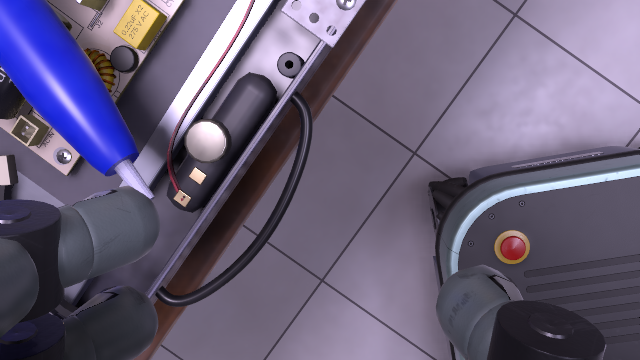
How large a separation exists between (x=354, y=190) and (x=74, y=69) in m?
0.89

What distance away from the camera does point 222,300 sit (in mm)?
1108

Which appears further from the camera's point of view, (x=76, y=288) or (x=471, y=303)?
(x=76, y=288)

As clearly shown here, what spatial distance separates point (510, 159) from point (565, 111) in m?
0.12

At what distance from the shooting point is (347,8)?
214mm

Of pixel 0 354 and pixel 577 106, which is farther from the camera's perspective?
pixel 577 106

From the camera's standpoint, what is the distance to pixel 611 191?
78.1cm

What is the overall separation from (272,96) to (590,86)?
924 mm

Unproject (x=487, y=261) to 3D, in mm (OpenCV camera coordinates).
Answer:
(231, 112, 807)

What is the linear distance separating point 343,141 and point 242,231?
25.1 cm

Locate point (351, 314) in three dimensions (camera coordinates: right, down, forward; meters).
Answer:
(0.059, 0.251, 1.091)

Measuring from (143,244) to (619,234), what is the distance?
805 millimetres

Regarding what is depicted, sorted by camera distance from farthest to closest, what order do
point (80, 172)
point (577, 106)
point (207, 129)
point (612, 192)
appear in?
point (577, 106), point (612, 192), point (80, 172), point (207, 129)

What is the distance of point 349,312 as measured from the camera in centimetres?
109.1

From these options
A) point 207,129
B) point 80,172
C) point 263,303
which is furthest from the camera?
point 263,303

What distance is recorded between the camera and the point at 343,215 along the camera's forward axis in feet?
3.50

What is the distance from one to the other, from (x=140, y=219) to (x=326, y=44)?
0.412ft

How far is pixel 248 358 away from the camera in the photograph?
1.12 meters

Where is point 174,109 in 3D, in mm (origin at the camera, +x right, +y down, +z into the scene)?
(-58, -28, 234)

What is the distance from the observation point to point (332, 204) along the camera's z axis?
106.7 cm

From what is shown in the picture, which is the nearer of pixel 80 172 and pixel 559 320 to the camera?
pixel 559 320

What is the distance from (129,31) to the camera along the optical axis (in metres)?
0.22

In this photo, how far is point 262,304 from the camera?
110.3cm
